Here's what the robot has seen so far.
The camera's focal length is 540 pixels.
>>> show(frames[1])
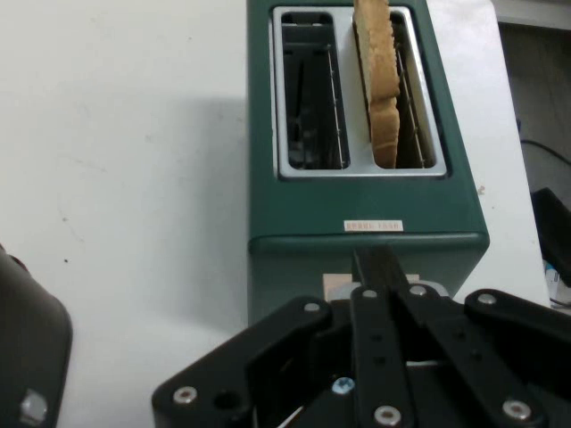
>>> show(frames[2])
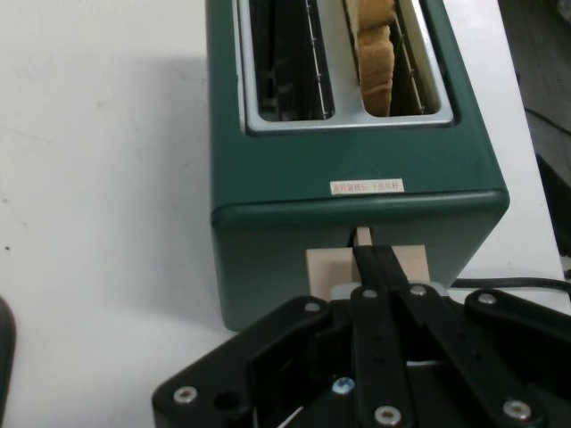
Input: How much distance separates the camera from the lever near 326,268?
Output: That's 0.207 metres.
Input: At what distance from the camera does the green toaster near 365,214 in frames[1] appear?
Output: It's 0.279 metres away.
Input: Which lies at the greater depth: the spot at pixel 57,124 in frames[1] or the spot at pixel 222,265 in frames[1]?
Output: The spot at pixel 57,124 in frames[1].
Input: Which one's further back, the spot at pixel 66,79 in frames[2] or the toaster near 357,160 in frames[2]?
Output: My answer is the spot at pixel 66,79 in frames[2].
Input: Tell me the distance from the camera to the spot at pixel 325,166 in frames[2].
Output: Its depth is about 0.224 metres.
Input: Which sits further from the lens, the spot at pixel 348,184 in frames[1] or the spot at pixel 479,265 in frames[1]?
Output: I'd go with the spot at pixel 479,265 in frames[1].
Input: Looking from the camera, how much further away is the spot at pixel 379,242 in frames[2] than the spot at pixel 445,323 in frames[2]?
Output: Just about 0.109 metres.
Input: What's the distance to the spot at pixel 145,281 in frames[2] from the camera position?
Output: Maybe 0.364 metres.
